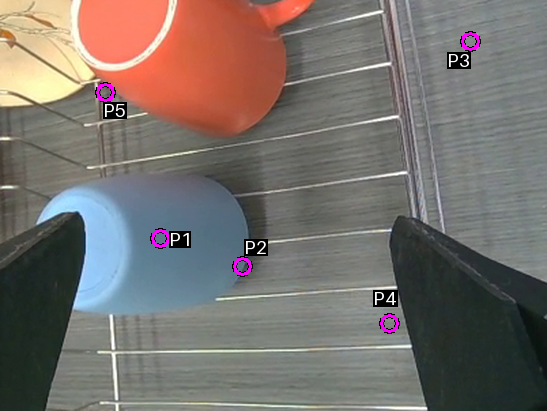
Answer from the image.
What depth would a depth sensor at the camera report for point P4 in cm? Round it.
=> roughly 31 centimetres
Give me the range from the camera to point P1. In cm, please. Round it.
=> roughly 23 centimetres
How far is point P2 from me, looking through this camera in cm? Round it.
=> roughly 31 centimetres
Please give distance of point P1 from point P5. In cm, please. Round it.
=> roughly 19 centimetres
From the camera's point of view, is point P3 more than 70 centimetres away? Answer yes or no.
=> no
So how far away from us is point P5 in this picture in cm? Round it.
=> roughly 38 centimetres
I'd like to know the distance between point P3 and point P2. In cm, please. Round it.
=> roughly 18 centimetres
